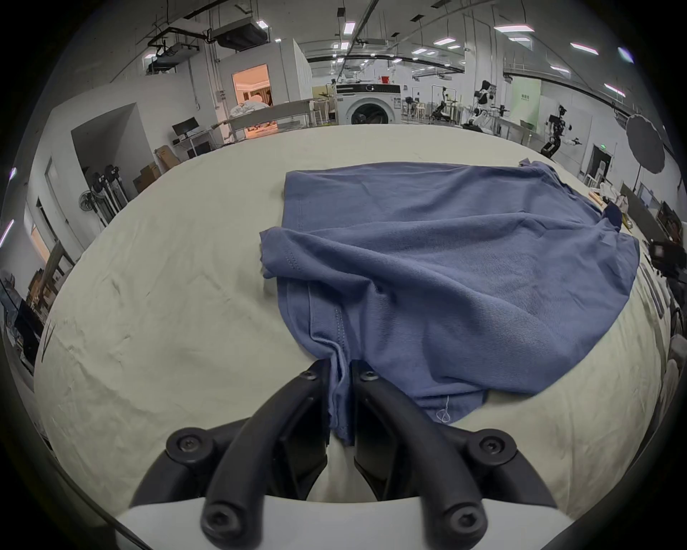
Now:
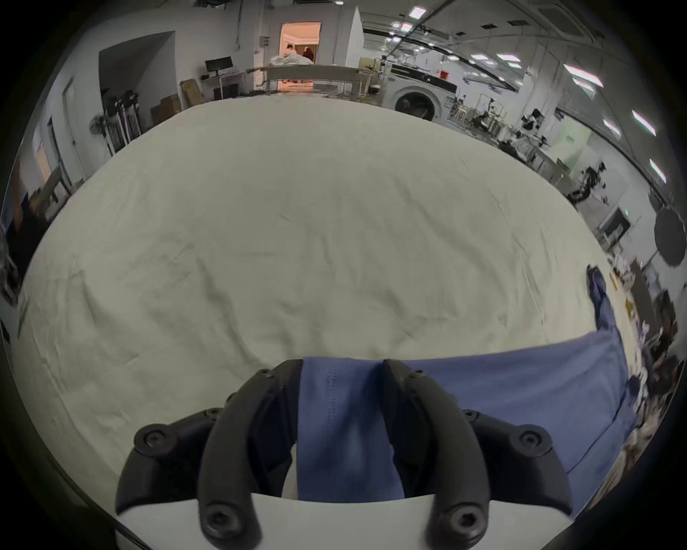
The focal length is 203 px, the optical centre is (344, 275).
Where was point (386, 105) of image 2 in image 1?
[341, 124]
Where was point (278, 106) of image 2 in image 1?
[246, 148]
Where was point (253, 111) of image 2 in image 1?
[226, 157]
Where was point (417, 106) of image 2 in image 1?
[372, 117]
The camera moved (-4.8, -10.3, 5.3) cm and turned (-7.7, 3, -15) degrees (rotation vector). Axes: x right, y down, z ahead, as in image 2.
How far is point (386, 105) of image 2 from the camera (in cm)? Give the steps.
Match in image 1: (341, 124)
Lens distortion: too large to triangulate
Depth ≈ 128.1 cm
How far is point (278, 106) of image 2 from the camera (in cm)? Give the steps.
Match in image 1: (246, 148)
Lens distortion: too large to triangulate
Depth ≈ 41.1 cm
